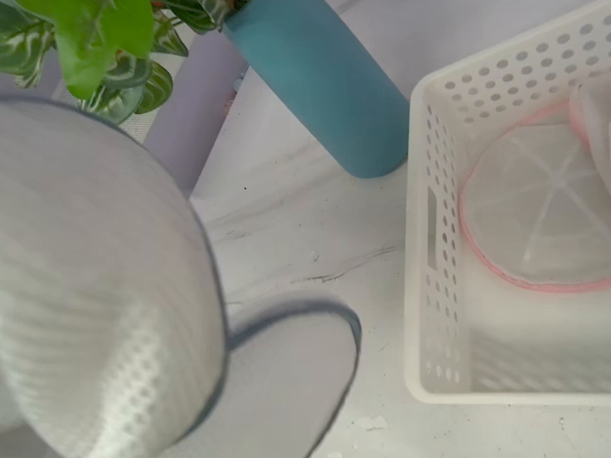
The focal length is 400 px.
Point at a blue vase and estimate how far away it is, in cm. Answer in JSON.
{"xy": [290, 34], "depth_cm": 31.8}
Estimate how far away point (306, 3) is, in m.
0.318
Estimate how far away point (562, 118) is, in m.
0.333
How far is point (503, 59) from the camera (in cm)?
32.5
